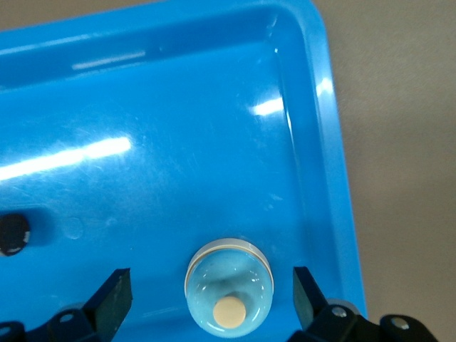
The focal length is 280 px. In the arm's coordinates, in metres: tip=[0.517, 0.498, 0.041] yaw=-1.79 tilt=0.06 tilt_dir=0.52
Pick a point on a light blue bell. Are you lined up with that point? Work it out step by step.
Light blue bell: at (229, 286)
Where the gripper would land: (214, 258)
Gap right in the image: about 0.010 m
Gap up in the image: about -0.014 m
Image right, in the arm's axes = (cos(yaw), sin(yaw)) = (cos(-1.79), sin(-1.79)) = (-0.217, -0.976)
Image up, in the arm's axes = (-sin(yaw), cos(yaw)) = (0.976, -0.217)
Move = gap right * image right + gap up * image up = 0.010 * (-0.217, -0.976) + (-0.014) * (0.976, -0.217) = (-0.016, -0.007) m
Target = tip + move = (0.517, 0.498) + (-0.016, -0.007) = (0.501, 0.491) m
Length of the move = sqrt((-0.016)^2 + (-0.007)^2) = 0.017 m
Lined up (within 0.02 m)? 0.017 < 0.02, so yes
